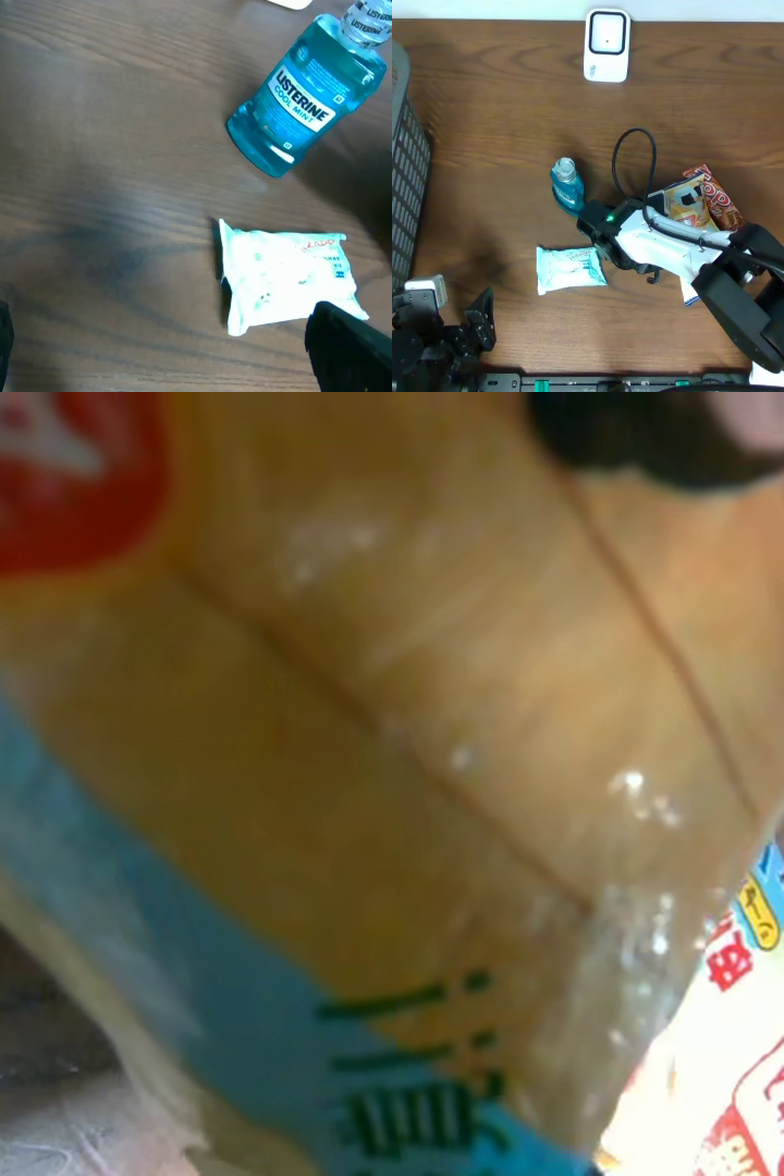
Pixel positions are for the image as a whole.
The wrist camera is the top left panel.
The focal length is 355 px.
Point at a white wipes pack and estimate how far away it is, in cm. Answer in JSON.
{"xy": [285, 278], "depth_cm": 27.0}
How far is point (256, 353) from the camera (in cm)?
26.2
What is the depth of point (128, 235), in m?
0.28
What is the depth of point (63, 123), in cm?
30.6
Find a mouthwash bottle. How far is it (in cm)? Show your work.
Pixel: (308, 94)
Opposite edges: (293, 44), (362, 103)
Apparent size = sqrt((362 - 293)^2 + (103 - 44)^2) = 91 px
True size ≈ 6.7 cm
Distance = focal length * true size / apparent size = 355 * 6.7 / 91 = 26.1 cm
